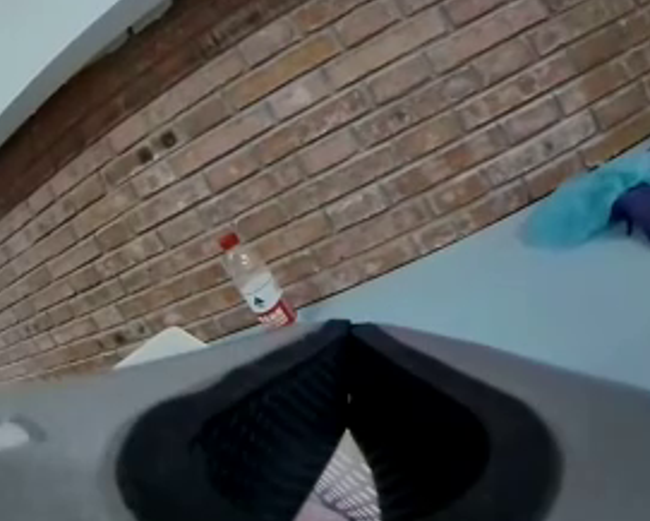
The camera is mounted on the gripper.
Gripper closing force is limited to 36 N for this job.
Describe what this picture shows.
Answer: A view past dark gripper fingers shows a clear bottle with a red cap near a brick wall, with a pale surface and a turquoise item to the right.
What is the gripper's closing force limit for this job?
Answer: 36 N
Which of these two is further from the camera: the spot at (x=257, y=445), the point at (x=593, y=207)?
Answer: the point at (x=593, y=207)
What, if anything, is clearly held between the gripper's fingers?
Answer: Nothing clearly held
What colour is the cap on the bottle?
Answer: Red
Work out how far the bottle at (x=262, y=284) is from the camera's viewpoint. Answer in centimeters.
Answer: 64.6 cm
